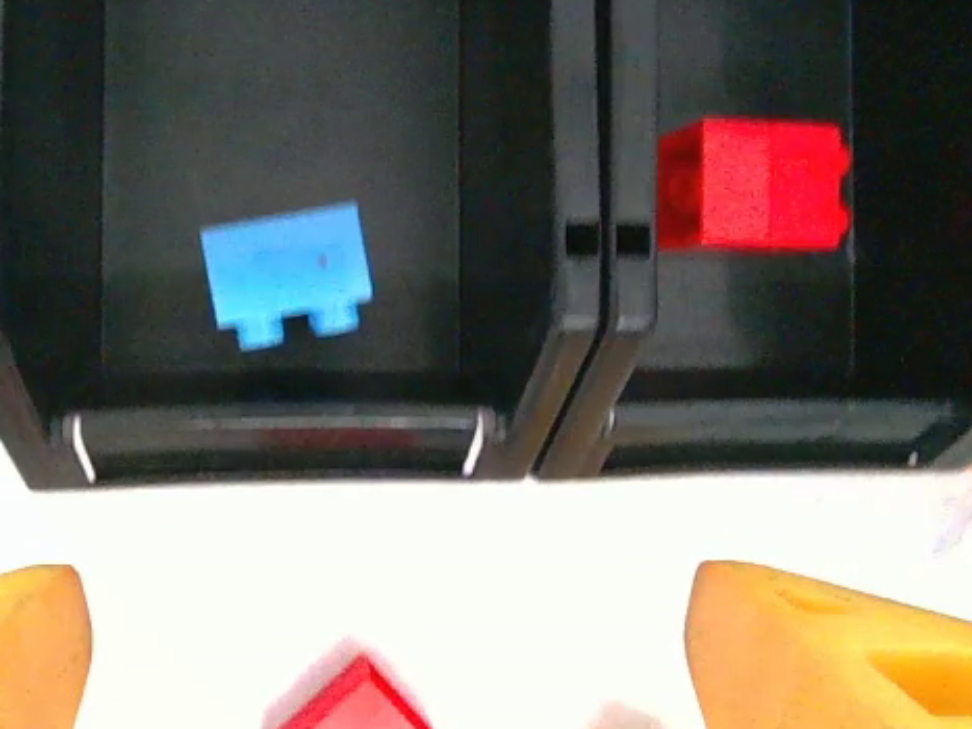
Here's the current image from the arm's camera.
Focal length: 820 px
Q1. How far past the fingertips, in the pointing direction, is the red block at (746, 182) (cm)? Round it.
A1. About 13 cm.

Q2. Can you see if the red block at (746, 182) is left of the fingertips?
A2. No.

